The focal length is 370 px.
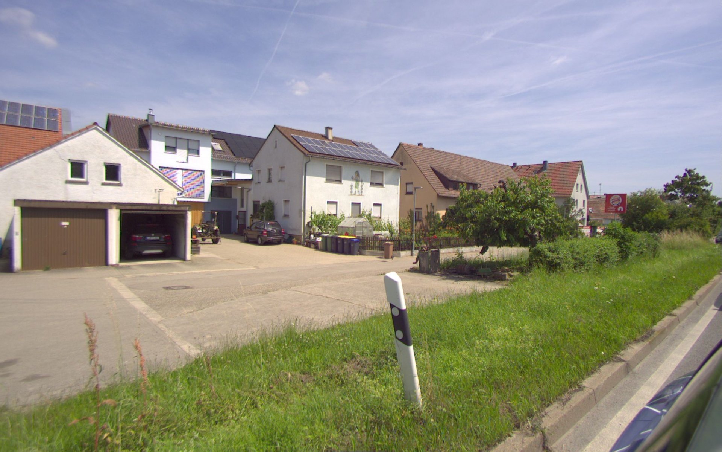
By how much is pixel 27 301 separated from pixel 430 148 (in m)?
41.4

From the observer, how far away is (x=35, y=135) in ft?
94.8

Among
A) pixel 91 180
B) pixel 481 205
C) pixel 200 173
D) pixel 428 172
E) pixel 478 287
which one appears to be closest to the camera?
pixel 478 287

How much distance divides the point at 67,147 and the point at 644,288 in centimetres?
2369

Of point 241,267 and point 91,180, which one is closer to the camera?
point 241,267

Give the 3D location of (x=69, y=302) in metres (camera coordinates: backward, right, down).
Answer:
(-8.91, -6.85, 1.86)

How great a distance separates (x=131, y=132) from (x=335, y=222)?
2034 centimetres

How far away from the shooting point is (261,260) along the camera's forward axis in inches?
748

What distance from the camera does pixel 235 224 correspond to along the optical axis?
122 feet

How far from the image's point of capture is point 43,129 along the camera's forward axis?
29647mm

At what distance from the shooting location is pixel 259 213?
32642mm

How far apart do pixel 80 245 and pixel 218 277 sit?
233 inches

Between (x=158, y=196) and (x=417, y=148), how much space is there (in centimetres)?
2907

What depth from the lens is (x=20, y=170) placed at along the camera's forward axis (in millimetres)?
17663

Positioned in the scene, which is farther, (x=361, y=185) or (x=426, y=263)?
(x=361, y=185)

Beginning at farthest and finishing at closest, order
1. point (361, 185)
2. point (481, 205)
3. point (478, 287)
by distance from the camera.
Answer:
point (361, 185) → point (481, 205) → point (478, 287)

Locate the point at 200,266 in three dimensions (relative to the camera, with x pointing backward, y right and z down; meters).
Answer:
(-16.11, -6.72, 1.86)

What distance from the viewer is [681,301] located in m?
6.35

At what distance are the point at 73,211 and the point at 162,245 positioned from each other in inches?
146

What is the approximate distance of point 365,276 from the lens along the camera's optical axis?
14.3m

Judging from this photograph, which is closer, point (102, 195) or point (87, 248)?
point (87, 248)

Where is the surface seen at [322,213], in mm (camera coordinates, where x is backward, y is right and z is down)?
(-28579, -2618, -576)

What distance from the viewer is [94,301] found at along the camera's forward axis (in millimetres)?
9173
